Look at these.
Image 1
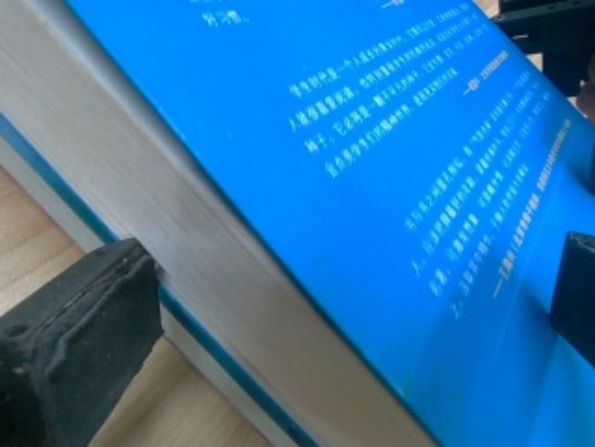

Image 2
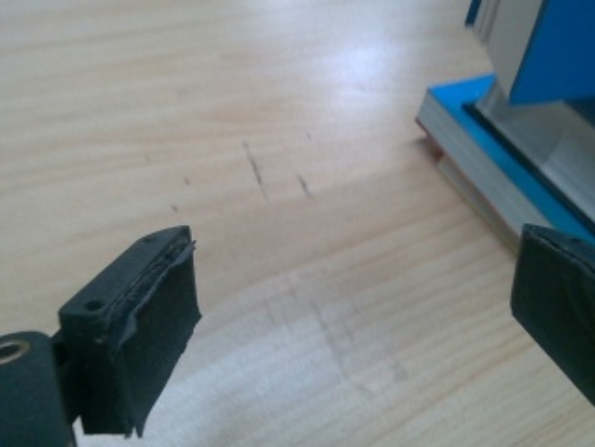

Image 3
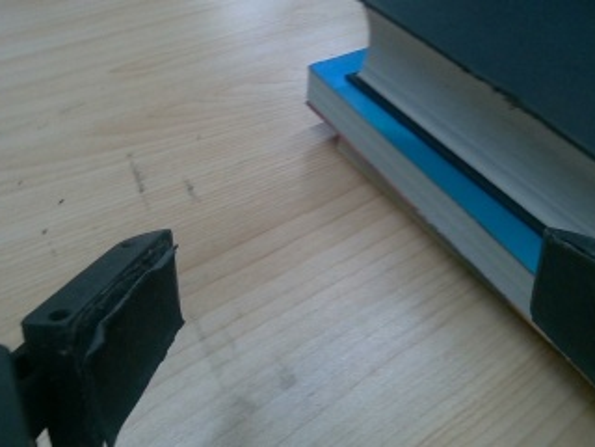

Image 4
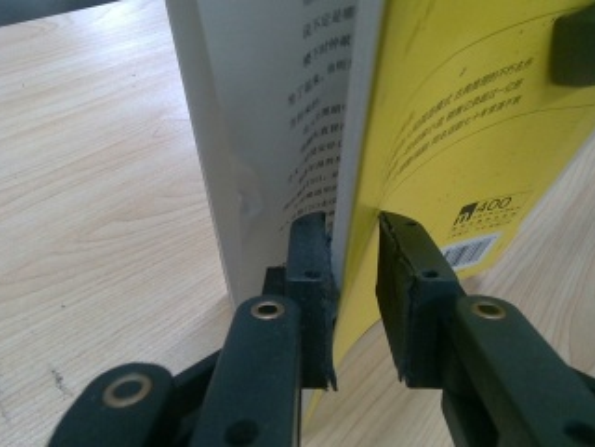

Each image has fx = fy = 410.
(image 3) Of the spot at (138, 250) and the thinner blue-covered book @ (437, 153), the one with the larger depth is the thinner blue-covered book @ (437, 153).
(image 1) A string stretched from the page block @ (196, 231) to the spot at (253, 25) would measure 4.6 cm.
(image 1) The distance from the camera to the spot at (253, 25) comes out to 8.3 cm.
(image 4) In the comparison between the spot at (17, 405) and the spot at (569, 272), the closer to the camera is the spot at (17, 405).
